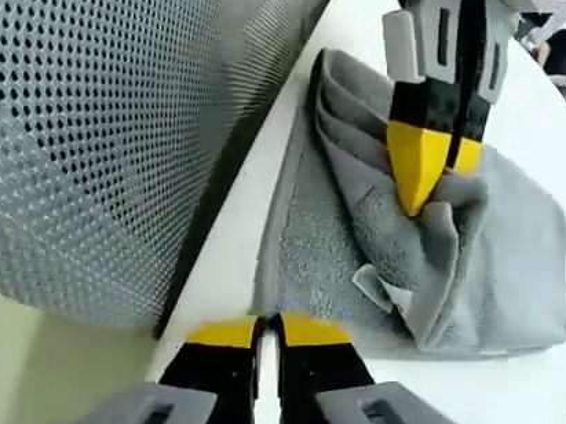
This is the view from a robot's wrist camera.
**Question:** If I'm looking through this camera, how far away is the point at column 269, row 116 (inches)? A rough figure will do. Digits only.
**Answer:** 6

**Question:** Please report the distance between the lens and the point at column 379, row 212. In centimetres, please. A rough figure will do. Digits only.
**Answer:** 14

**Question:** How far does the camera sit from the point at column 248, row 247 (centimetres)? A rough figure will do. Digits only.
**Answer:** 14

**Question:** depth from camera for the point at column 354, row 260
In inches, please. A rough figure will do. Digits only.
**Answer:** 6

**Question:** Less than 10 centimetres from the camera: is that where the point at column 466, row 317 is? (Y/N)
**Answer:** N.

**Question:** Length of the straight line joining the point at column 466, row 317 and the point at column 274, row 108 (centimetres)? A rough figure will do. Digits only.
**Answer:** 17

